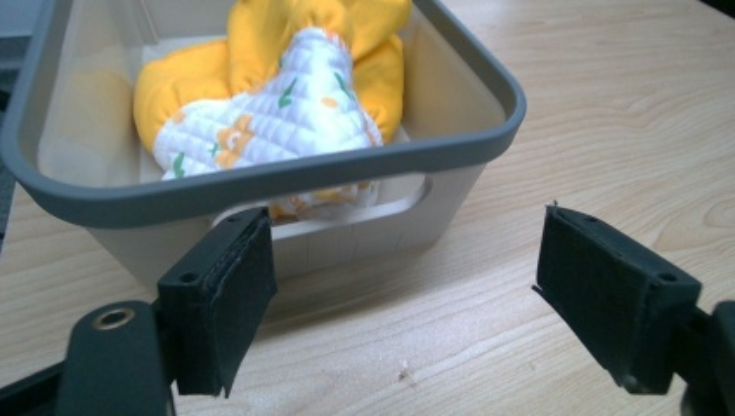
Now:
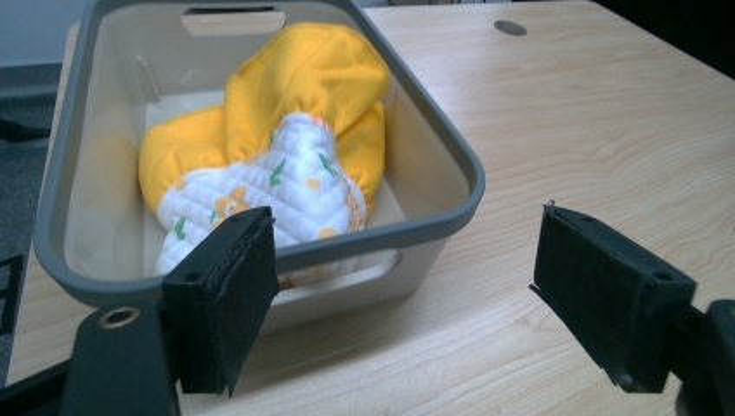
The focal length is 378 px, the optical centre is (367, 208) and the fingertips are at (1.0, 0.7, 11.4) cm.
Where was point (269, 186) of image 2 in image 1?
[278, 109]
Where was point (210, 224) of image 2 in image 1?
[211, 158]
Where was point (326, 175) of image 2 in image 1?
[344, 97]
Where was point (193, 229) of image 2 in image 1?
[192, 165]
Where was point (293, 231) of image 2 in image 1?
[306, 151]
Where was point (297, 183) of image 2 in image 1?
[311, 101]
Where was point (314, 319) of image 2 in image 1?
[327, 266]
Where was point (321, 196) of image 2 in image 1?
[338, 117]
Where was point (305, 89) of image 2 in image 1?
[319, 2]
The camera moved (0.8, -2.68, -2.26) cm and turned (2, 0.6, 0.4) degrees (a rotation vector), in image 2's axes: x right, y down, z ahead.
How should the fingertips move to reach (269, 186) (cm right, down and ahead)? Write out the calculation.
Match in image 1: (278, 109)
Lens distortion: small
Without the rotation = (278, 109) rotated by (-2, -0.6, -0.4) degrees = (274, 123)
Parallax in y = 123 - 186 = -63 px
Pixels from centre = 123 - 208 = -85 px
Depth = (focal length * move down - pixels from centre * move ahead) / parallax = (378 * (-2.68) - (-85) * (-2.26)) / (-63) = (-1013.04 - 192.1) / (-63) = -1205.14 / (-63) = 19.1 cm
Right of the camera = (x - centre x) * depth / focal length = (269 - 367) * 19.1 / 378 = -5.0 cm
Down from the camera = (y - centre y) * depth / focal length = (186 - 208) * 19.1 / 378 = -1.1 cm
From the fingertips = (right, down, depth) - fingertips = (-5.0, -1.1, 19.1) - (1.0, 0.7, 11.4) = (-6.0, -1.8, 7.7) cm
Between the fingers? no
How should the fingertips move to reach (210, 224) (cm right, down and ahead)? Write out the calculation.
Match in image 1: (211, 158)
Lens distortion: small
Without the rotation = (211, 158) rotated by (-2, -0.6, -0.4) degrees = (207, 172)
Parallax in y = 172 - 224 = -52 px
Pixels from centre = 172 - 208 = -36 px
Depth = (focal length * move down - pixels from centre * move ahead) / parallax = (378 * (-2.68) - (-36) * (-2.26)) / (-52) = (-1013.04 - 81.36) / (-52) = -1094.4 / (-52) = 21.0 cm
Right of the camera = (x - centre x) * depth / focal length = (210 - 367) * 21.0 / 378 = -8.7 cm
Down from the camera = (y - centre y) * depth / focal length = (224 - 208) * 21.0 / 378 = 0.9 cm
From the fingertips = (right, down, depth) - fingertips = (-8.7, 0.9, 21.0) - (1.0, 0.7, 11.4) = (-9.7, 0.2, 9.6) cm
Between the fingers? no
